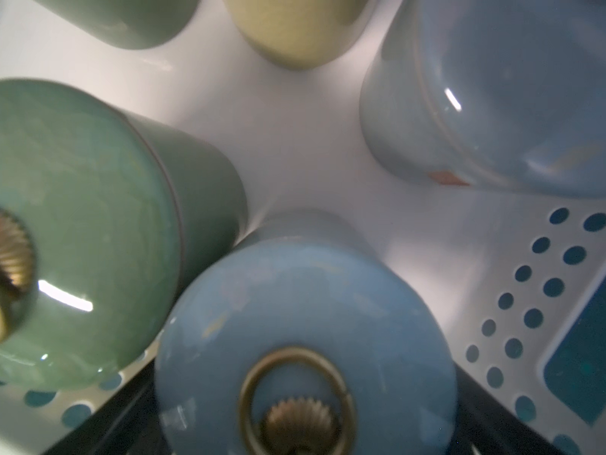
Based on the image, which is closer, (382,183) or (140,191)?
(140,191)

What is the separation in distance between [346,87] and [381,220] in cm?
7.0

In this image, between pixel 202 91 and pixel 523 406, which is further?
pixel 202 91

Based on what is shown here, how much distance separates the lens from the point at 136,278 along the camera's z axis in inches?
2.40

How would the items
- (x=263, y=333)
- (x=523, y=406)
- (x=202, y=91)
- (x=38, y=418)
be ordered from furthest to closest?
(x=202, y=91) → (x=523, y=406) → (x=38, y=418) → (x=263, y=333)

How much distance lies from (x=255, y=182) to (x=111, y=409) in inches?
4.20

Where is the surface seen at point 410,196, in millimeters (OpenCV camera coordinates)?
(60, -17, 146)

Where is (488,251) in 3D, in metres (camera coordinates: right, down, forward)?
(0.106, 0.013, 0.152)

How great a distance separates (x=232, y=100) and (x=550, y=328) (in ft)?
0.60

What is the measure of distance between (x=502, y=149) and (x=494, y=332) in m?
0.11

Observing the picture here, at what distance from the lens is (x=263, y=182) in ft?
0.47

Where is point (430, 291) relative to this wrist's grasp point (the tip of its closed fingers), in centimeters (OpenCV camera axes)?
(7.8, -1.3, 5.8)

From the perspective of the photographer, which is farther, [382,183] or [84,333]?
[382,183]

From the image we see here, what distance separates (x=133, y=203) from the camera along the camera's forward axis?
0.06 m

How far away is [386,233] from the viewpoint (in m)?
0.15

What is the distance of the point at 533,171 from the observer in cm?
6.3

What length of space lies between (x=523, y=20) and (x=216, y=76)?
13.0 centimetres

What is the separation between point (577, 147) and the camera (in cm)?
5.8

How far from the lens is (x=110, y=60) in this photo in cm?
13.4

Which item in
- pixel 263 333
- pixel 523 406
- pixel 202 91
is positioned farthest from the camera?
pixel 202 91

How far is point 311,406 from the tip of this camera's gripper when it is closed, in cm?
4.5

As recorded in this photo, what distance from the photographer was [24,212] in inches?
2.05

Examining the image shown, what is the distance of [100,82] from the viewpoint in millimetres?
135

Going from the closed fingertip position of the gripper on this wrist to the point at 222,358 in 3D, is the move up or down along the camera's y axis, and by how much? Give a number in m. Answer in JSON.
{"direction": "up", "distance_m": 0.020}

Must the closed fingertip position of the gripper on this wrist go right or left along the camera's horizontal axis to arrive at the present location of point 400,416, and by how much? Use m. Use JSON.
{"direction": "right", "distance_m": 0.025}

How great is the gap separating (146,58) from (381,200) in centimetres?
15.0

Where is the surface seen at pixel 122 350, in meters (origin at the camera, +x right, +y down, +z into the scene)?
(-0.048, 0.031, 0.067)
